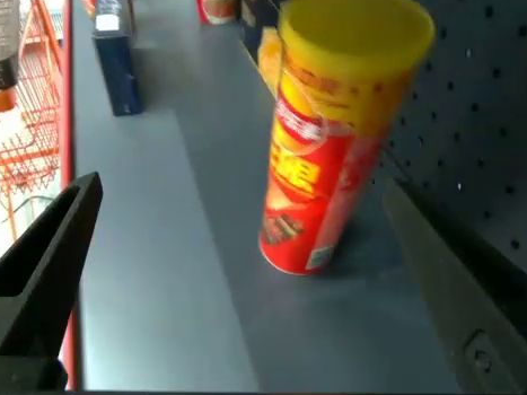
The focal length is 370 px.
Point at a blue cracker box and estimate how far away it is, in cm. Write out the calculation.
Pixel: (114, 11)
Opposite edges: (98, 56), (131, 53)
Apparent size = √((131 - 98)² + (56 - 53)²) = 33 px
Real size ≈ 3.7 cm
Distance from the camera = focal length × real size / apparent size = 370 × 3.7 / 33 = 41.5 cm
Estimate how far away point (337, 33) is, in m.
0.198
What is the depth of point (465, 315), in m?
0.083
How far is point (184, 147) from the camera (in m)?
0.450
